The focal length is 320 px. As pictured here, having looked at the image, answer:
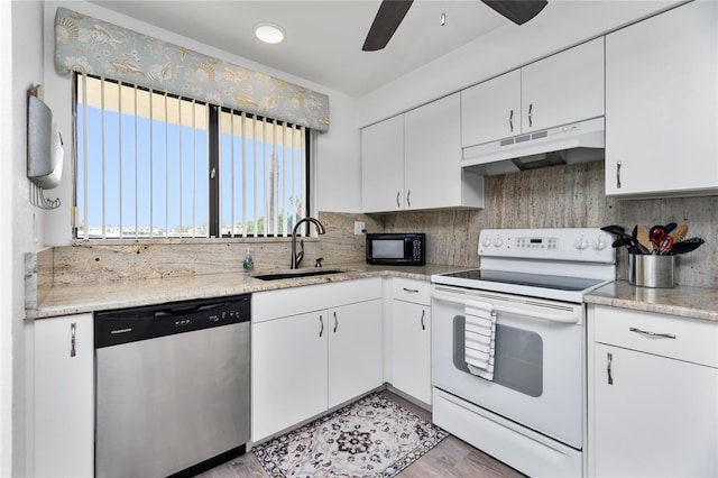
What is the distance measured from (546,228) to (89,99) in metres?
2.85

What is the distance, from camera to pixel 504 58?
1.97 metres

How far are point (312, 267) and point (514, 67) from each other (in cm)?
198

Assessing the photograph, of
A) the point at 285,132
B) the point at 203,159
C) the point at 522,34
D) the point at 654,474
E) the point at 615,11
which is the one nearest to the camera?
the point at 654,474

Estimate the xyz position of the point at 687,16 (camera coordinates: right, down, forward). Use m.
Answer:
(1.42, -0.96, 1.39)

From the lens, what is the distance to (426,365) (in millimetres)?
2090

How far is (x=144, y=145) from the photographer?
6.48ft

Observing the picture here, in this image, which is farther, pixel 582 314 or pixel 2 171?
pixel 582 314

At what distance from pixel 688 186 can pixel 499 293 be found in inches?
36.0

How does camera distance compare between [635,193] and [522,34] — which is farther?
[522,34]

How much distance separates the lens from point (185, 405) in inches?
59.4

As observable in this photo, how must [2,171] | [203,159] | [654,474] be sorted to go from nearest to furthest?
[2,171], [654,474], [203,159]

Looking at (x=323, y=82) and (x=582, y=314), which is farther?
(x=323, y=82)

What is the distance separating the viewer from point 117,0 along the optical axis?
68.9 inches

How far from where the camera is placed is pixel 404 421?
6.70 feet

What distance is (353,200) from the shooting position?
3.06 meters

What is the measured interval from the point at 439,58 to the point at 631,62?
1169 mm

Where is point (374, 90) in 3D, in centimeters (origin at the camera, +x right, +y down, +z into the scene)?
(14, -133, 288)

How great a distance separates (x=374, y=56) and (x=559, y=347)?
2.17 m

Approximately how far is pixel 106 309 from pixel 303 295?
933 millimetres

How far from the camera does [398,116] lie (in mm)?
2699

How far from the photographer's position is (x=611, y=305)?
4.36 feet

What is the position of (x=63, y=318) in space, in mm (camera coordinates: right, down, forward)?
(-1132, 303, 1229)
